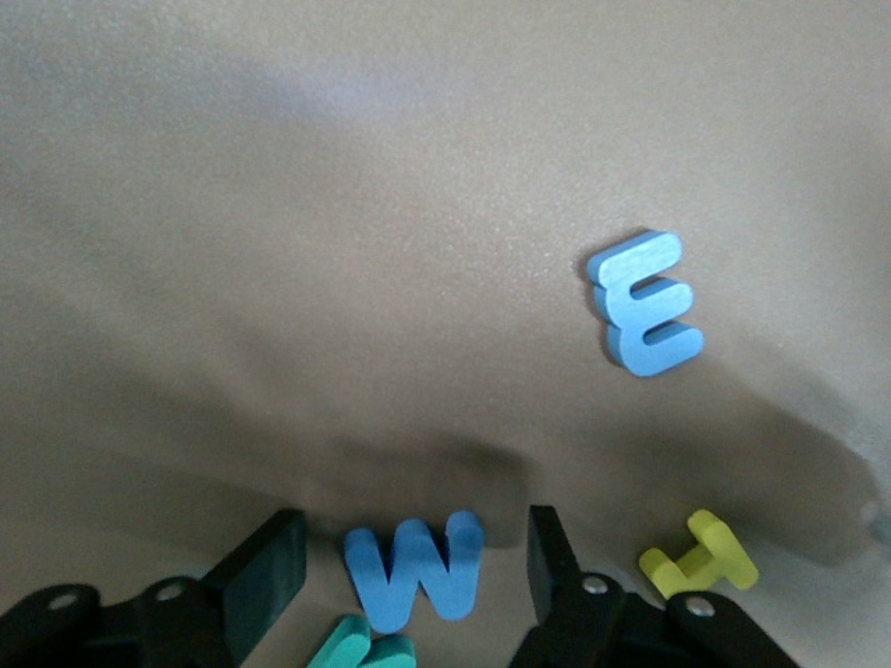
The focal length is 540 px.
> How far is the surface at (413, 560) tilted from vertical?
about 89 degrees
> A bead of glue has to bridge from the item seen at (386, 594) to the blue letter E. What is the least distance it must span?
about 2 inches
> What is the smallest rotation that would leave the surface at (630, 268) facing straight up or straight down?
about 0 degrees
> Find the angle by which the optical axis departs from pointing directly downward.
about 18 degrees
